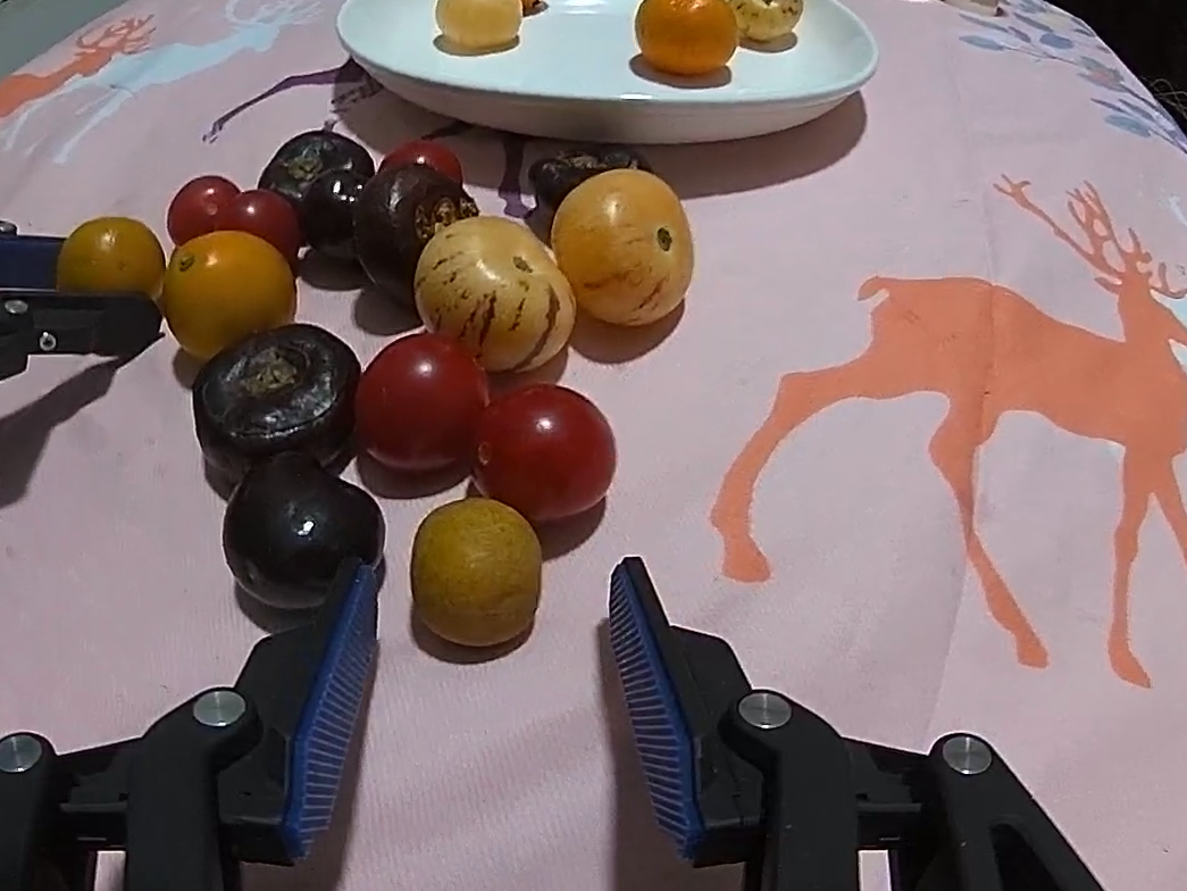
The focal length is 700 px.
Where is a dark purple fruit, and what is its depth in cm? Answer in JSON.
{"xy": [301, 532], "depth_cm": 12.8}
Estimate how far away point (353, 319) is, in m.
0.202
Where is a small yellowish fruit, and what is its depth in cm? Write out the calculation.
Position in the image: (477, 568)
Endpoints: (476, 497), (476, 650)
Apparent span = 650 - 497 = 153 px
Real span ≈ 2.9 cm
Depth = focal length · real span / apparent span = 700 · 2.9 / 153 = 13.3 cm
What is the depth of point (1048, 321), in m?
0.181
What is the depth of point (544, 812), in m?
0.109
